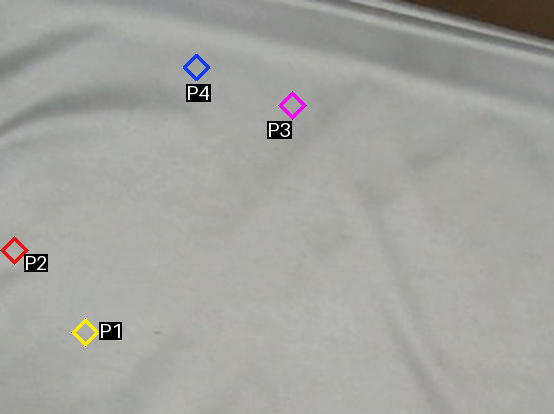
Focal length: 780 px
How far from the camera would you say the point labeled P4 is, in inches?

20.3 inches

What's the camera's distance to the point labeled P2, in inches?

19.7 inches

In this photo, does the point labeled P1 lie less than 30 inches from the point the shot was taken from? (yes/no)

yes

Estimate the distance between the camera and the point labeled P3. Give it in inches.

20.0 inches

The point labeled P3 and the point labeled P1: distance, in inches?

7.6 inches

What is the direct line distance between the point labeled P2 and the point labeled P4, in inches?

6.4 inches

